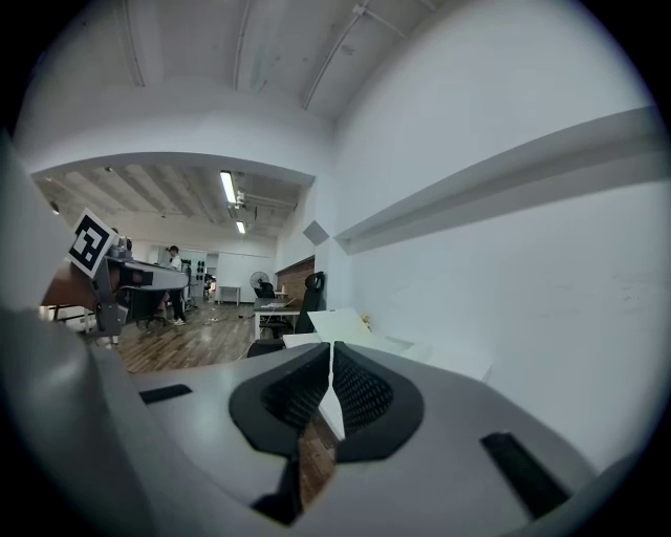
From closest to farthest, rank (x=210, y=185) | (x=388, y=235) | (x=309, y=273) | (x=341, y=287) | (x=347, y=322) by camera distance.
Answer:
(x=347, y=322)
(x=388, y=235)
(x=341, y=287)
(x=309, y=273)
(x=210, y=185)

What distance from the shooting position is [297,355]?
8.6 centimetres

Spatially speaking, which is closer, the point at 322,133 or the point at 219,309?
the point at 322,133

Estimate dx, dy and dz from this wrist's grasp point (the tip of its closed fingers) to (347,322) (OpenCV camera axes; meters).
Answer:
(0.065, 0.264, 0.723)

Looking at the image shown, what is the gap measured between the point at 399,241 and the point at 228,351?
102.56 inches

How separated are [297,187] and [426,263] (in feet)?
11.045

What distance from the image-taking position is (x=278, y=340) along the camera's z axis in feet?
3.301

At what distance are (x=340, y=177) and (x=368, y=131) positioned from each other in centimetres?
49.0

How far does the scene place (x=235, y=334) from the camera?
2599 mm

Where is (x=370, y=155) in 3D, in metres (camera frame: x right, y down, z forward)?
(0.239, -0.769, 0.985)

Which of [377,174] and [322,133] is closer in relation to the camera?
[377,174]

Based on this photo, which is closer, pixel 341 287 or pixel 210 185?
pixel 341 287

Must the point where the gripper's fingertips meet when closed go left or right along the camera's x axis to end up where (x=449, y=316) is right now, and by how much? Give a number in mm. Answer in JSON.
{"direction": "right", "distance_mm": 506}

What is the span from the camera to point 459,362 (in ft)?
1.672

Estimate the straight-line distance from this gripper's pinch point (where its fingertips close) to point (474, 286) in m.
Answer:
0.704

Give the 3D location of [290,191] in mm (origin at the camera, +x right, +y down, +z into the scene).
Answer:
(-1073, -1704, 3444)

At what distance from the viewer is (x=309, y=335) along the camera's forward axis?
0.880 meters

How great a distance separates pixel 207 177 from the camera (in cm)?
285.4

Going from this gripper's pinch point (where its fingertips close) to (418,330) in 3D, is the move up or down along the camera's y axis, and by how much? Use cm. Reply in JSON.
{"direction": "down", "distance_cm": 29.2}

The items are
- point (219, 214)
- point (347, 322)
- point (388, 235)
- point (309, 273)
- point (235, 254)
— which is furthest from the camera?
point (235, 254)

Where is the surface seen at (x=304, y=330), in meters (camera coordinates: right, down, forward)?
(-0.273, 0.564, 1.268)

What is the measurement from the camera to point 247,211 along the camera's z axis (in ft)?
13.017

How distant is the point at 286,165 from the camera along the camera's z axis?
138.2 cm

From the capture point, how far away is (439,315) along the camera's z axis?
2.113 ft

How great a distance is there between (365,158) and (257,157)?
102.7 cm

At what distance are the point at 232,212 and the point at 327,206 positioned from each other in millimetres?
3976

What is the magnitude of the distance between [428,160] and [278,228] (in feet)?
17.889
